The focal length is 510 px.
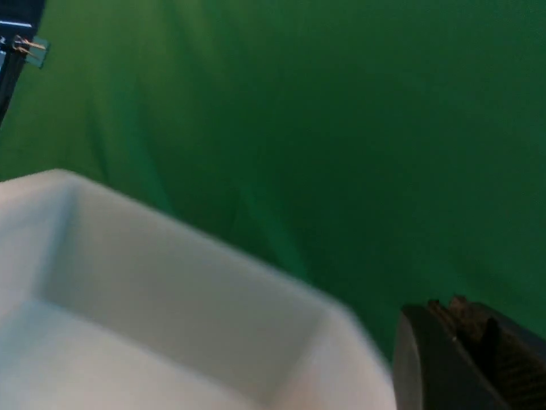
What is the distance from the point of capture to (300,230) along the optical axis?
659 mm

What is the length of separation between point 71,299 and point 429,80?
510 mm

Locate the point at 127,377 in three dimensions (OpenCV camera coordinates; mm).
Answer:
(-163, 193, 566)

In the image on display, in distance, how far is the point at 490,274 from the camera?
65.2 centimetres

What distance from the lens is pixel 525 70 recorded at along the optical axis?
0.608 meters

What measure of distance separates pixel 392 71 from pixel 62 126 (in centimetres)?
42.9

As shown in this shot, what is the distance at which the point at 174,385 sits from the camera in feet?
1.971

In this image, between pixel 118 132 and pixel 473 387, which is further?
pixel 118 132

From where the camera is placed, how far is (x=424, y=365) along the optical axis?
0.093m

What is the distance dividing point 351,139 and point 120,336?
0.379 metres

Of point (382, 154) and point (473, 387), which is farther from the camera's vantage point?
point (382, 154)

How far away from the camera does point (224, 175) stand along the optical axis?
2.168ft

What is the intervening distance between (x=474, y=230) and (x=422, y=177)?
92 mm

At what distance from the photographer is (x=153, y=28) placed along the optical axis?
640 mm

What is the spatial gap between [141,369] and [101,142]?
293 mm

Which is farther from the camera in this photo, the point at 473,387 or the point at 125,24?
the point at 125,24

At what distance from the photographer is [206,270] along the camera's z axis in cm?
62.4

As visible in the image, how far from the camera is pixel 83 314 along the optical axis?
0.640 m

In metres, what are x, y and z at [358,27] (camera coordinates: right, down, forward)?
(0.099, -0.206, 0.608)

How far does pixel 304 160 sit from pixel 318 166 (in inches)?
0.75

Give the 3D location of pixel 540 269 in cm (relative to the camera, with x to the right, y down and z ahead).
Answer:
(32.8, 8.0, 64.9)
